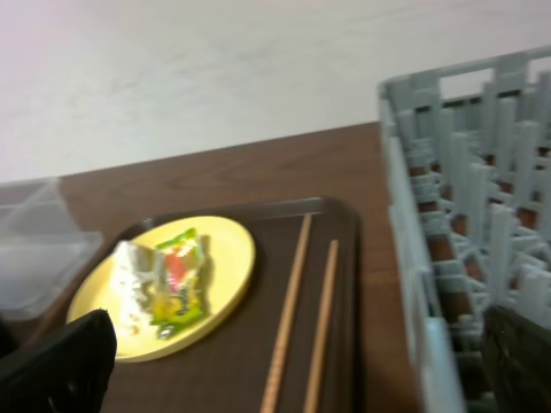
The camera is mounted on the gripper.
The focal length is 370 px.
How much further from the lens than point (520, 87) is point (272, 18), in cm? Leave out the unit.
Answer:
12.5
please estimate depth for point (248, 34)
Answer in cm. Leave out the unit.
Answer:
54.8
Could you work out the distance between point (272, 18) and point (521, 34), in cm? Leave out the unit.
Answer:
33.9
What's the z-distance of point (521, 34) from the camera, in cm? Leave out the unit.
Answer:
48.0
Am I right that point (332, 192) is closer to the camera than point (60, 96), or not? (Y/N)
Answer:
Y.
Check whether the distance from the camera to point (518, 259) is below 60 cm. (Y/N)
Answer:
Y.
what is distance between point (518, 259) and point (332, 192)
Answer in cm. Leave out the unit.
Answer:
22.1
